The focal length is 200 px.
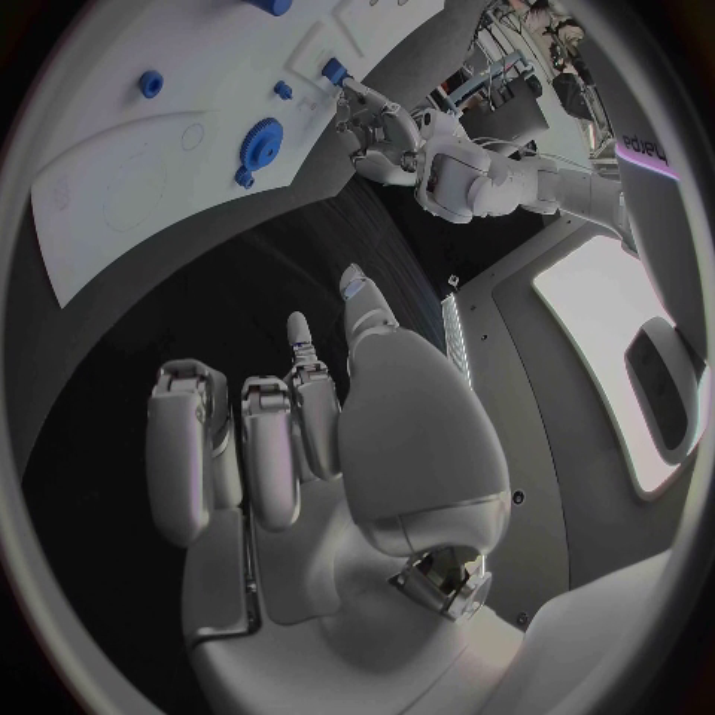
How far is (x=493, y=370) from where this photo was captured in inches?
75.92

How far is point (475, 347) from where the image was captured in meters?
2.296

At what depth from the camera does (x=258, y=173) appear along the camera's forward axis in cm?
23.4

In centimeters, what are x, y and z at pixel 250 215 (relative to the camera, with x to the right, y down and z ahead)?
(-19.9, -22.3, 33.0)

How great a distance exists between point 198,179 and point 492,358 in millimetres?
2608

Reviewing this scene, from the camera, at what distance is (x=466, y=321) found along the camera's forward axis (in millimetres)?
2659

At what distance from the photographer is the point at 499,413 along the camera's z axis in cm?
163.9

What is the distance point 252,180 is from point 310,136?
0.135 meters

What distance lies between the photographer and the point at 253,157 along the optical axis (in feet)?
0.587

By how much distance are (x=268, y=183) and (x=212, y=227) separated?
0.367 ft

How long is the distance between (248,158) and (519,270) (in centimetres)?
344.7

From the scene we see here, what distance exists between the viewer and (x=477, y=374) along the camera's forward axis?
6.835 feet

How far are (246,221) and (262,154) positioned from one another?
0.612ft

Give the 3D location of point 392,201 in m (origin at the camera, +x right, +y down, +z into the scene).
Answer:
(0.575, -1.758, 2.503)

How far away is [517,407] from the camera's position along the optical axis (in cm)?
151.8

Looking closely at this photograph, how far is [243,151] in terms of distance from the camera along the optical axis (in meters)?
0.165

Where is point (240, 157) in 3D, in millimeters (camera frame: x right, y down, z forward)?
(-133, -190, 172)

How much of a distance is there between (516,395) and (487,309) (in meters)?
1.246
